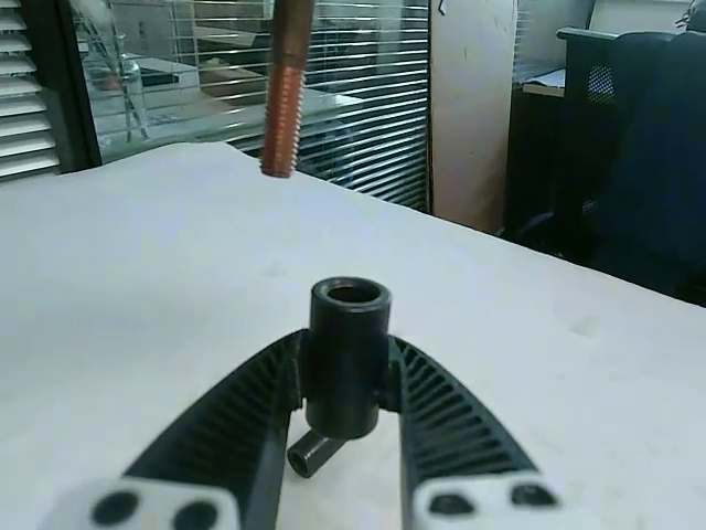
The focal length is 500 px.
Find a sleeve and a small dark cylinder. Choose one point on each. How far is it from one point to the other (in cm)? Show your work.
Sleeve: pixel (350, 351), depth ≈ 12.5 cm
Small dark cylinder: pixel (312, 454), depth ≈ 26.1 cm
Gap in the image plane ≈ 8.1 cm
Depth gap = 26.1 - 12.5 = 13.6 cm
Distance = √(gap in the image plane² + depth gap²) = √(8.1² + 13.6²) = 15.8 cm
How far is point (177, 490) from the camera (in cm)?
7.6
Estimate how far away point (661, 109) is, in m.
0.593
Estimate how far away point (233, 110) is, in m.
0.958
